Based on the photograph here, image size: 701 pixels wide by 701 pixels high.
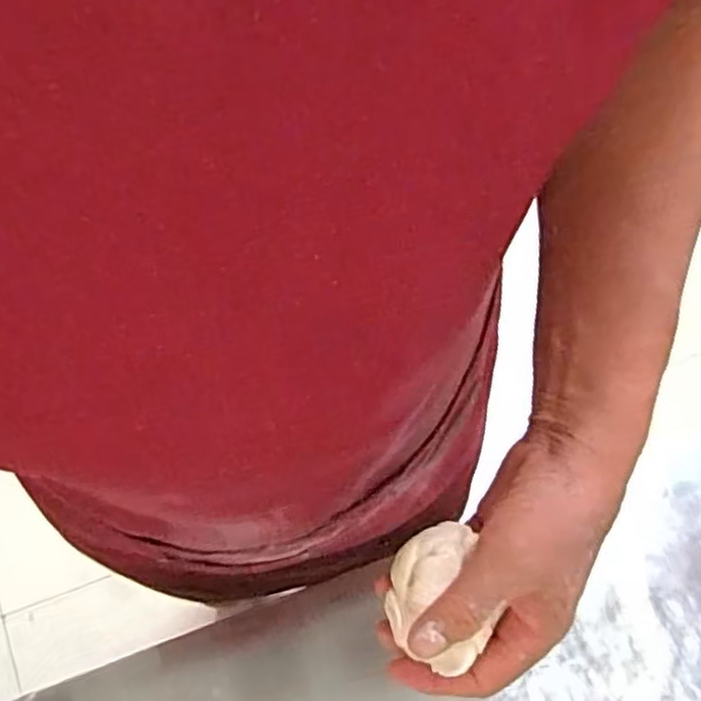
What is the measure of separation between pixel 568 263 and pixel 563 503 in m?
0.122

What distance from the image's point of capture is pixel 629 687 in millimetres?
534

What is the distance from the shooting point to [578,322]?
0.369m

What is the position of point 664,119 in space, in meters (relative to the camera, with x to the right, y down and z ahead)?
(0.140, -0.100, 0.357)

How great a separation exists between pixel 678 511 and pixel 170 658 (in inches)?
17.06

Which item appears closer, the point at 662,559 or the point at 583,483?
the point at 583,483

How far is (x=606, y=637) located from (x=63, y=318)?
491mm

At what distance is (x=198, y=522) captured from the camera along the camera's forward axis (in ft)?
1.145

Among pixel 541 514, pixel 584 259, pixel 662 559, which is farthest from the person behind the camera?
pixel 662 559

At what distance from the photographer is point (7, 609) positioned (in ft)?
4.020

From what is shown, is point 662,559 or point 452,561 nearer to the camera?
point 452,561

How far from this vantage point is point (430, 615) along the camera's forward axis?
0.328 metres

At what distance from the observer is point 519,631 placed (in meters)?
0.345

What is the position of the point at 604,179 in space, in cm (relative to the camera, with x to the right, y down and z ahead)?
(11.8, -7.7, 36.5)

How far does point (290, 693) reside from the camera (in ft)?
1.764

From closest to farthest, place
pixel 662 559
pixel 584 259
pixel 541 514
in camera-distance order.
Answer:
pixel 541 514 < pixel 584 259 < pixel 662 559

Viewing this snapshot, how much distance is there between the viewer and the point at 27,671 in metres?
1.164

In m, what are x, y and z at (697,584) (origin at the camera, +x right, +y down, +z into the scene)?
(0.277, 0.190, 0.576)

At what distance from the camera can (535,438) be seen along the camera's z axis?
370 millimetres

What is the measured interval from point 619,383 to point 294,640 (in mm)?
345

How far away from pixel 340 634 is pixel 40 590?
92.8 cm

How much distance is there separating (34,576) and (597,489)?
4.030 ft
